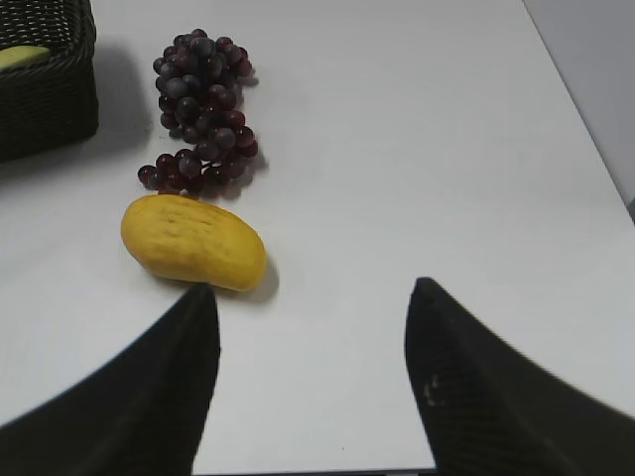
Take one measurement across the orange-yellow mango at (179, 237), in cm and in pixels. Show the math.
Real size ~ 10.7 cm
Edge pixels: (121, 227), (266, 254)
Size in the image = sqrt((266 - 121)**2 + (254 - 227)**2) = 147 px
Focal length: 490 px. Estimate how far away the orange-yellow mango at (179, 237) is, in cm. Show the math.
Depth = focal length * real size / size in the image = 490 * 10.7 / 147 = 35.7 cm
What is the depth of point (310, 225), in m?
0.41
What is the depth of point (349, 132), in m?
0.47
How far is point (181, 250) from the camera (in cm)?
33.3
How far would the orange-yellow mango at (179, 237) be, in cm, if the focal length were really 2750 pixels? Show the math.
Depth = focal length * real size / size in the image = 2750 * 10.7 / 147 = 200.2 cm
